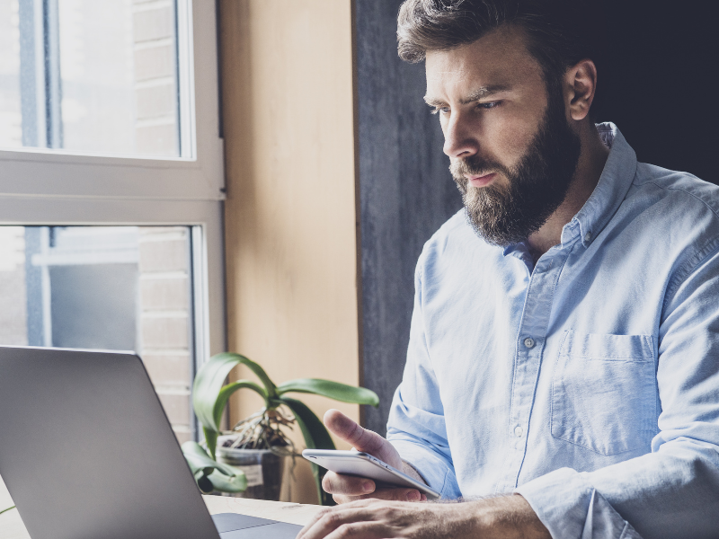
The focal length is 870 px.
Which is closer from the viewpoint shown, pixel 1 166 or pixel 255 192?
pixel 1 166

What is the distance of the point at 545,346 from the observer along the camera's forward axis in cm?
134

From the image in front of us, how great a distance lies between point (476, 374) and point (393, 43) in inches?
40.1

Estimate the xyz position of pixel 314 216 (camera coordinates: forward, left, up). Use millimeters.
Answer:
(2239, 117, 137)

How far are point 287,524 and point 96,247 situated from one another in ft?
3.79

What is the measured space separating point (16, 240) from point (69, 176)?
190 millimetres

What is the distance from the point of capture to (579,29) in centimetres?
138

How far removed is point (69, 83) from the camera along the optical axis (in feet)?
6.78

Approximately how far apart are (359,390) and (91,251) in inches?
29.1

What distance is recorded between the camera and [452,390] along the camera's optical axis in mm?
1456

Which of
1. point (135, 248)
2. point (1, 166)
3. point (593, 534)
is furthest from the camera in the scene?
point (135, 248)

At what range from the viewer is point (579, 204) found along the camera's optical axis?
1.45 m

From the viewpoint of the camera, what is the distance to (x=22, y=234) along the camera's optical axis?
1.97 metres

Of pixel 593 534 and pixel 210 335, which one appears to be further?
pixel 210 335

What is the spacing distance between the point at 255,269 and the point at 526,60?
46.2 inches

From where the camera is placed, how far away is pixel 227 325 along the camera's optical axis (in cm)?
241

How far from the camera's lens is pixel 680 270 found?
121 cm

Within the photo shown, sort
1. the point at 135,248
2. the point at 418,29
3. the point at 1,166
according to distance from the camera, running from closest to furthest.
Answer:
1. the point at 418,29
2. the point at 1,166
3. the point at 135,248

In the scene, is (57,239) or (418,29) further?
(57,239)

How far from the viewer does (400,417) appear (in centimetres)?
156

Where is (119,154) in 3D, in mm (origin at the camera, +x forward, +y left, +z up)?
(2133, 594, 283)

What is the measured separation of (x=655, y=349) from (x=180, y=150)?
147cm

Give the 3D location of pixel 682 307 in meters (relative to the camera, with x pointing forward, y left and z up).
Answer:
(1.17, -0.42, -0.05)
